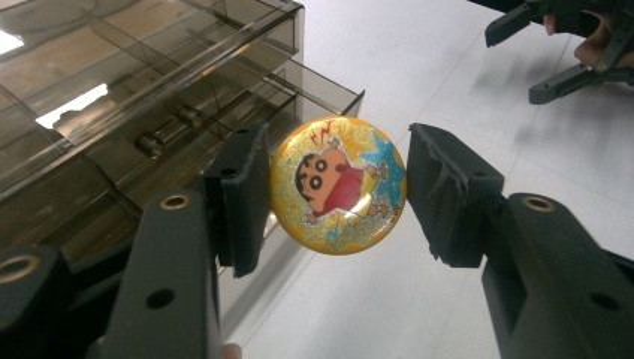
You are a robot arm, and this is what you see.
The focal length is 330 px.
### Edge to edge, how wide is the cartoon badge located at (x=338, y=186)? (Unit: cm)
3.9 centimetres

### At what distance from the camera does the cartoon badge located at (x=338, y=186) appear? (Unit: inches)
3.6 inches

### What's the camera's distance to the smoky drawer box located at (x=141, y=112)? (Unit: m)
0.149 metres

